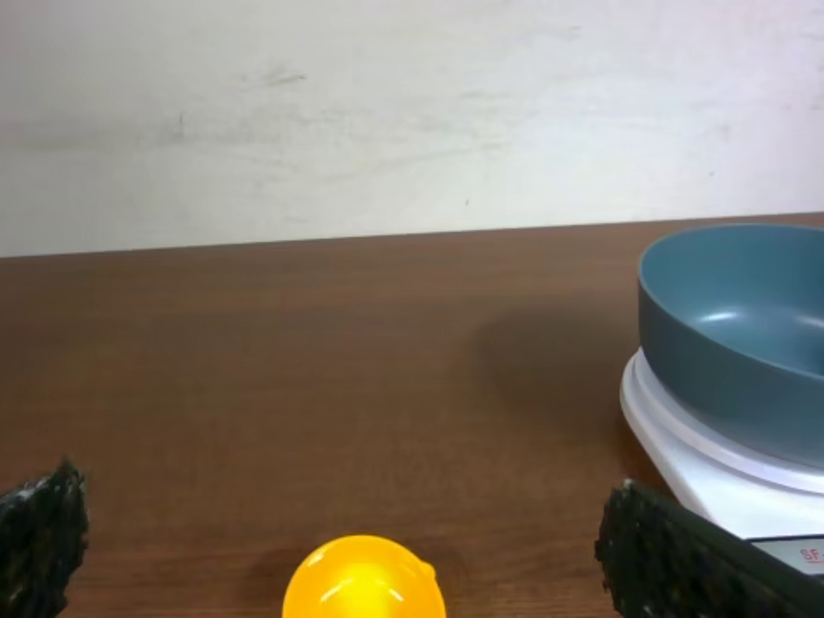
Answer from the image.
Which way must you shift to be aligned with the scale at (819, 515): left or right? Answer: Right, no doubt.
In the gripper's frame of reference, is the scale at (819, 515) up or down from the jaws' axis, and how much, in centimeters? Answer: The gripper should go 12.8 cm down.
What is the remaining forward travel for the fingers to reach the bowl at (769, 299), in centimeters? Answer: 25.0 cm.
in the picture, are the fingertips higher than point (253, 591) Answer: Yes.
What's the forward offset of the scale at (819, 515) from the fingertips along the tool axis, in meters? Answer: Roughly 0.120 m.
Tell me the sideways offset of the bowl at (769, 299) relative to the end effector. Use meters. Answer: Maybe 0.267 m right.
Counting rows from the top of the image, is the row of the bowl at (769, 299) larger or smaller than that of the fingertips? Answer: The row number is smaller for the bowl at (769, 299).
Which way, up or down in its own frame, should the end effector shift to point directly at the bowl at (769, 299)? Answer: Move the gripper down.
